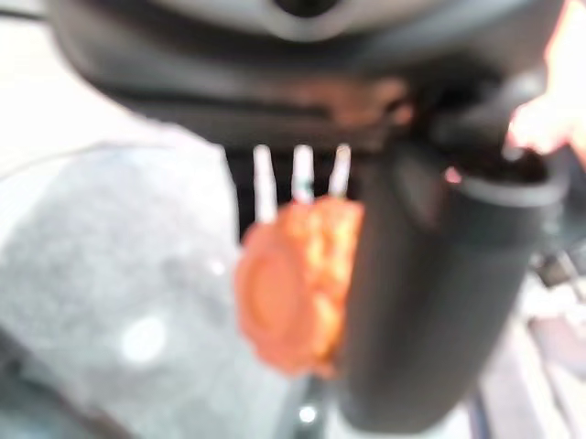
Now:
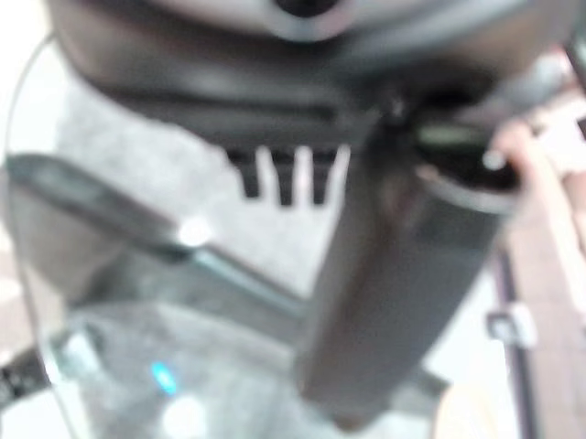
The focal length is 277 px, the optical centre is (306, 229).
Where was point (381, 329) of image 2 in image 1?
on the gripper
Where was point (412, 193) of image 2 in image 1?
on the gripper
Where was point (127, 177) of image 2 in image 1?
[59, 286]
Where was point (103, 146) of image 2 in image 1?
[48, 251]
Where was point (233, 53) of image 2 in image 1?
on the gripper
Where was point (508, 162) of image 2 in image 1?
on the gripper
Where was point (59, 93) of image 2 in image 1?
[27, 197]
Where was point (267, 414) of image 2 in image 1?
out of view
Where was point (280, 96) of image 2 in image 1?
on the gripper
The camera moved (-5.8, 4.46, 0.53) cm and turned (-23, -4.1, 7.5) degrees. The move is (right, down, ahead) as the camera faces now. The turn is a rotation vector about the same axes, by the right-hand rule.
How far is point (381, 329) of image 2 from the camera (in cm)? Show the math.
In image 1: it moves with the camera, so can't triangulate
Depth ≈ 6.1 cm
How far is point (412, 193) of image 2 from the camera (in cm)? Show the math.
In image 1: it moves with the camera, so can't triangulate
Depth ≈ 4.3 cm
